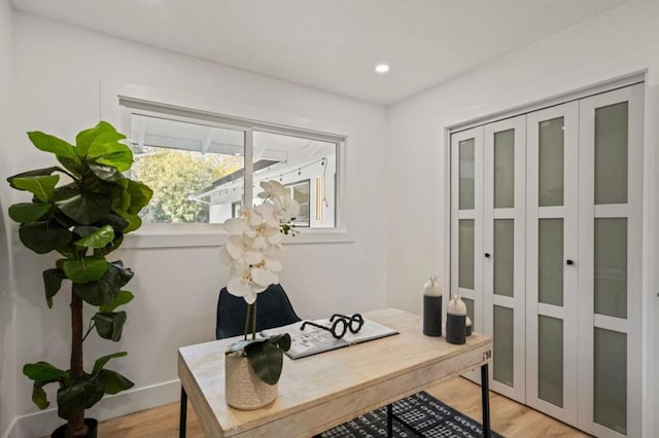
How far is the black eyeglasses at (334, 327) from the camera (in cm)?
177.1
